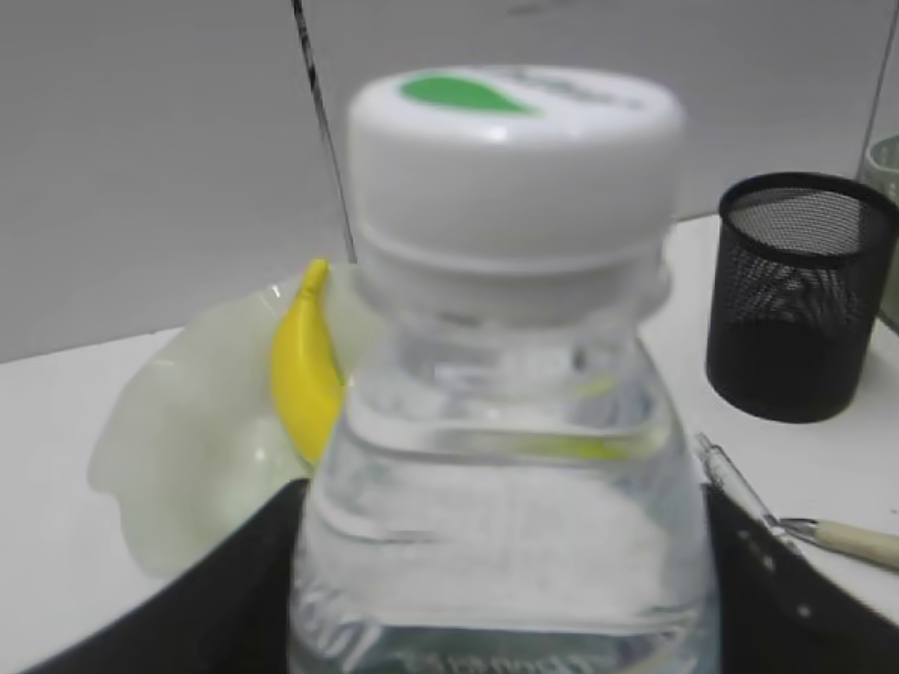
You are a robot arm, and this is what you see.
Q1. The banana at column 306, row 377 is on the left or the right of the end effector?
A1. left

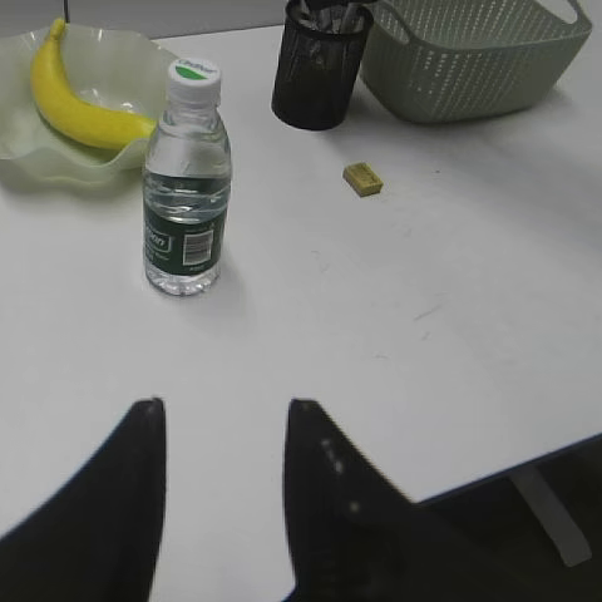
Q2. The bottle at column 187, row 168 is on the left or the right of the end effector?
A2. left

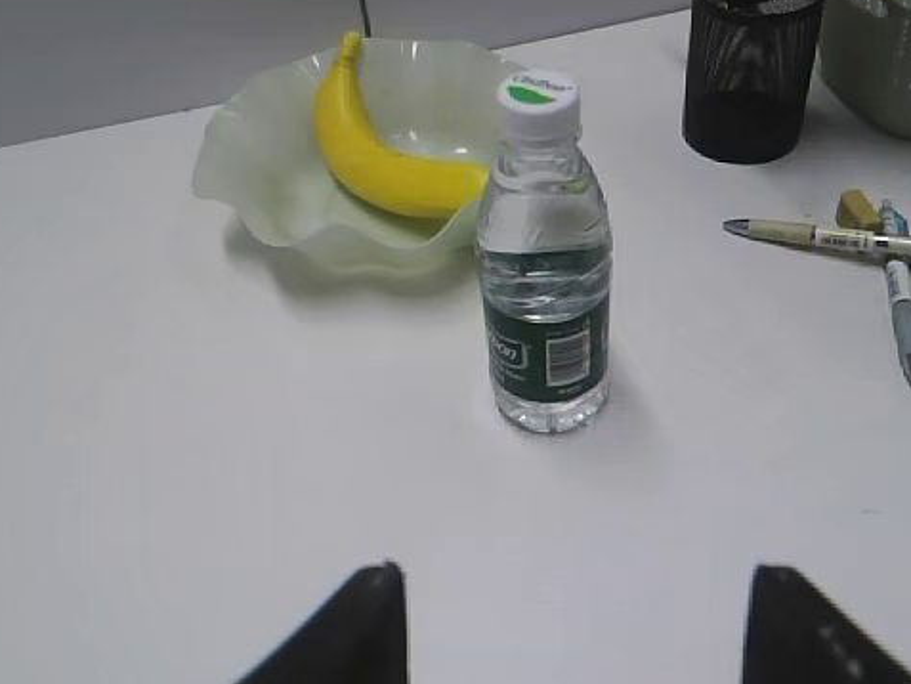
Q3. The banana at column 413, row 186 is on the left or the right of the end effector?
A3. left

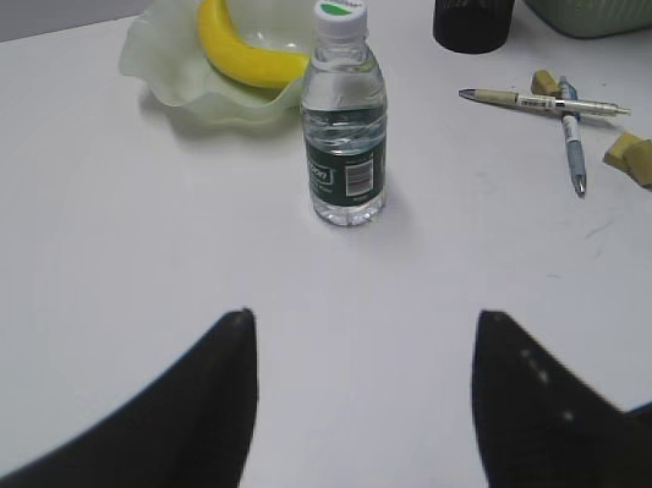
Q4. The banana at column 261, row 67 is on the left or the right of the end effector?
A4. left

